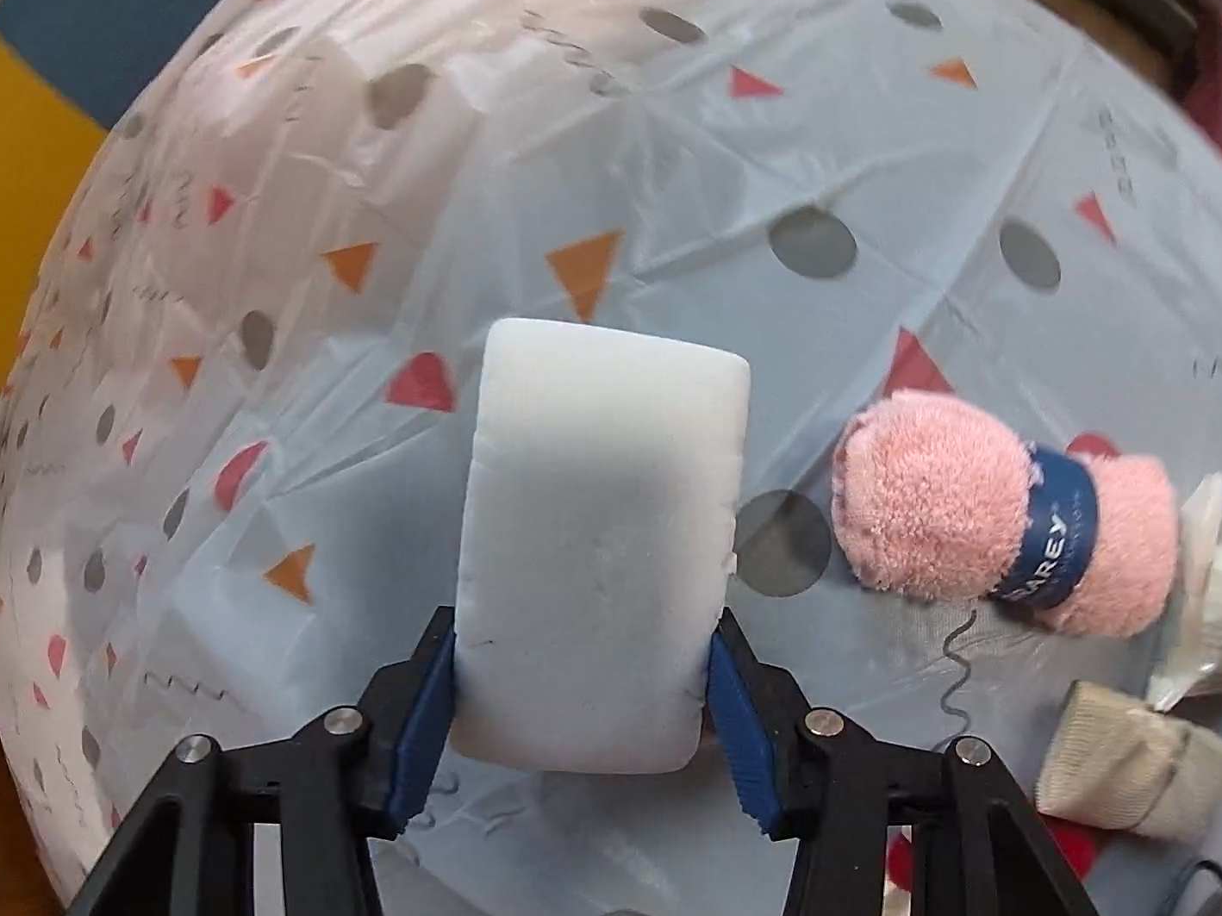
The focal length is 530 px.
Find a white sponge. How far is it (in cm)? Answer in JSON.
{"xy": [603, 539], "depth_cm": 10.8}
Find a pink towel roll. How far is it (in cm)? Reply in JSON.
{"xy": [998, 514], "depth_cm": 9.7}
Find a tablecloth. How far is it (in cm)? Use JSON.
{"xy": [757, 161], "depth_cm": 16.1}
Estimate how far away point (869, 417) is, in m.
0.119
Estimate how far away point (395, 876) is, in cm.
15.2
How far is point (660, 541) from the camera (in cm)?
10.8
